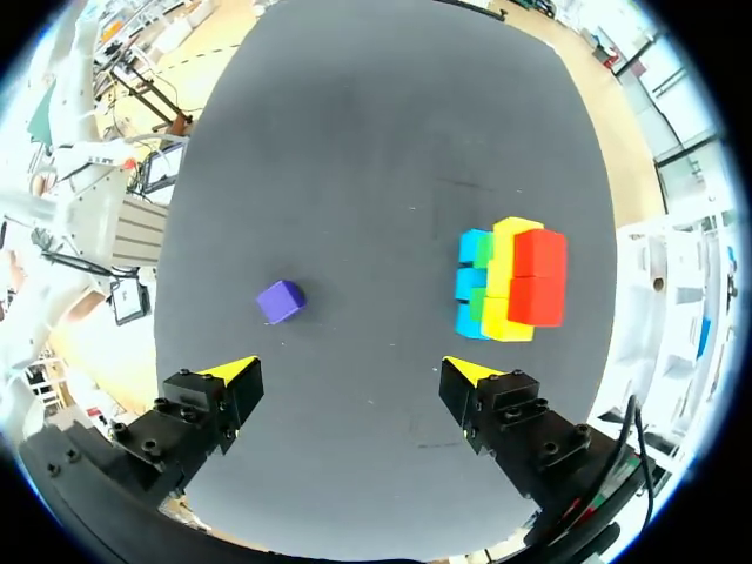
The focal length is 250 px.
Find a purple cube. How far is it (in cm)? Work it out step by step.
Position in the image: (280, 300)
Edges: (273, 285), (290, 315)
Size in the image = √((290 - 273)² + (315 - 285)²) = 34 px
Actual size ≈ 3.0 cm
Depth = focal length × actual size / size in the image = 250 × 3.0 / 34 = 22.1 cm
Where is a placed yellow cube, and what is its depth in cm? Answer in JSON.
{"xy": [497, 328], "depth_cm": 15.9}
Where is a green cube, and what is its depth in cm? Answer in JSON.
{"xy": [478, 293], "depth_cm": 19.5}
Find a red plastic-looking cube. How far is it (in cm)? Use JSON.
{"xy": [538, 247], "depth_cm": 12.6}
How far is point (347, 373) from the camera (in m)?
0.234
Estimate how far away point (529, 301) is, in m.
0.130
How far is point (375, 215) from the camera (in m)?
0.240
